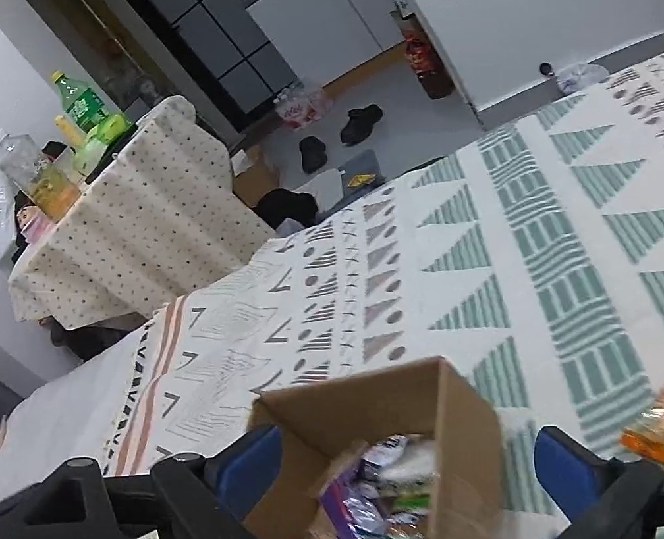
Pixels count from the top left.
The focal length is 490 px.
The bed at pixel [591, 223] vs the surface at [60, 47], which is nearer the lens? The bed at pixel [591, 223]
Is the camera closer to the surface at [618, 247] than to the surface at [298, 199]? Yes
Please tell me whether the box at pixel [462, 440] or the surface at [98, 120] is farther from the camera. The surface at [98, 120]
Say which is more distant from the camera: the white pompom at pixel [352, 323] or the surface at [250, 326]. I can't tell, because I don't see any white pompom.
